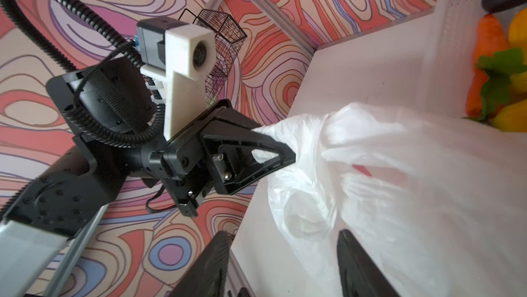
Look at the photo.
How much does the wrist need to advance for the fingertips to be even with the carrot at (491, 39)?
9.5in
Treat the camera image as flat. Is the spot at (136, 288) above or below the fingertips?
below
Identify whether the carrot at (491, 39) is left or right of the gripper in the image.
right
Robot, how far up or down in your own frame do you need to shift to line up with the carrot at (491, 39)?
2.1in up
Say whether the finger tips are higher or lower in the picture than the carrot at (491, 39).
lower
